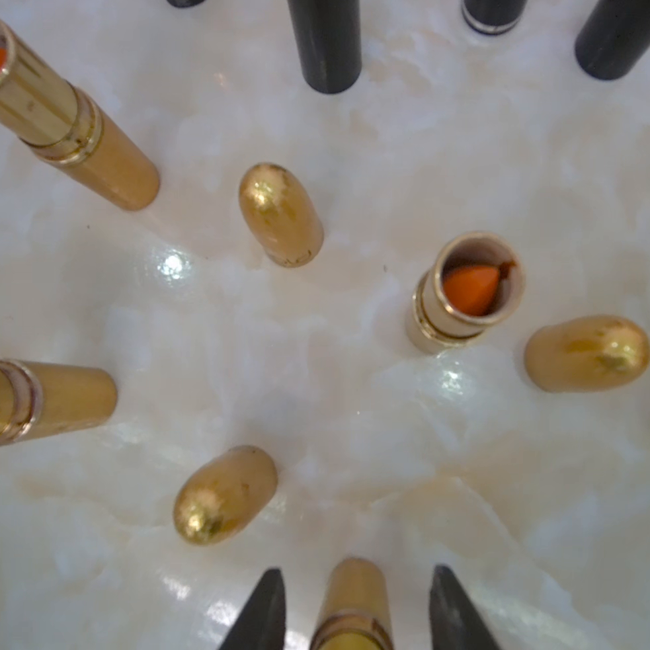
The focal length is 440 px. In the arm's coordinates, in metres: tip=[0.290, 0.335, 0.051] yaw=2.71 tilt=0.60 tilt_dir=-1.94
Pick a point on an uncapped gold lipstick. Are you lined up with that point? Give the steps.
Uncapped gold lipstick: at (352, 643)
Spot straight below the gripper: (360, 590)
Gap right in the picture: about -0.001 m
Gap up in the picture: about -0.005 m
Picture right, in the arm's axes = (cos(yaw), sin(yaw)) = (cos(2.71), sin(2.71)) = (-0.908, 0.418)
Picture up, in the arm's axes = (-sin(yaw), cos(yaw)) = (-0.418, -0.908)
Move = gap right * picture right + gap up * picture up = -0.001 * (-0.908, 0.418) + (-0.005) * (-0.418, -0.908) = (0.003, 0.004) m
Target = tip + move = (0.290, 0.335) + (0.003, 0.004) = (0.293, 0.339) m
Length of the move = sqrt(0.003^2 + 0.004^2) = 0.005 m
Lined up (within 0.02 m)? 0.005 < 0.02, so yes
